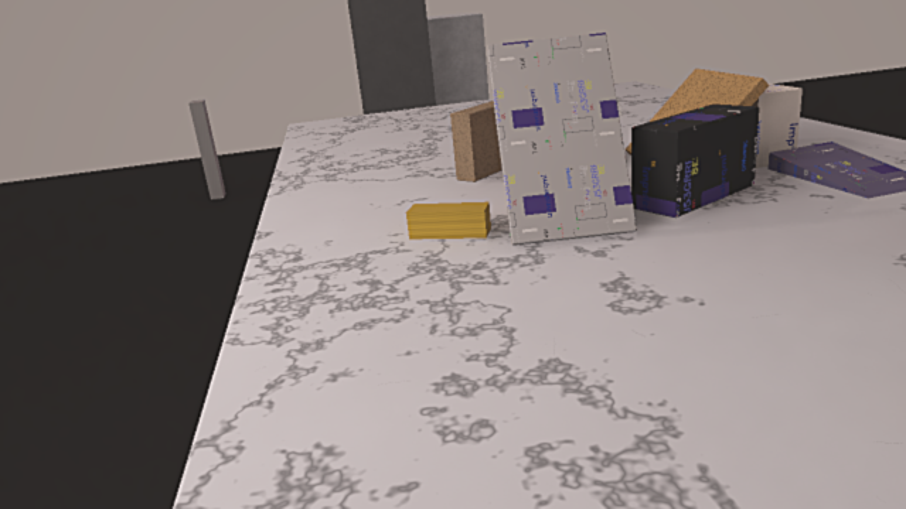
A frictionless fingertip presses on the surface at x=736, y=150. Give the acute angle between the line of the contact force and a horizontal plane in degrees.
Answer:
0
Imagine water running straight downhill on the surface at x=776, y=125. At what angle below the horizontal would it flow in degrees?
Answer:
90
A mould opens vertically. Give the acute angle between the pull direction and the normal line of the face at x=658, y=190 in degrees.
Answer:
90
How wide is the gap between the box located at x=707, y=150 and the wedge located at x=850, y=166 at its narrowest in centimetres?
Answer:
3.7
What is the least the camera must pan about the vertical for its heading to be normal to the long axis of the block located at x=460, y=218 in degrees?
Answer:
12
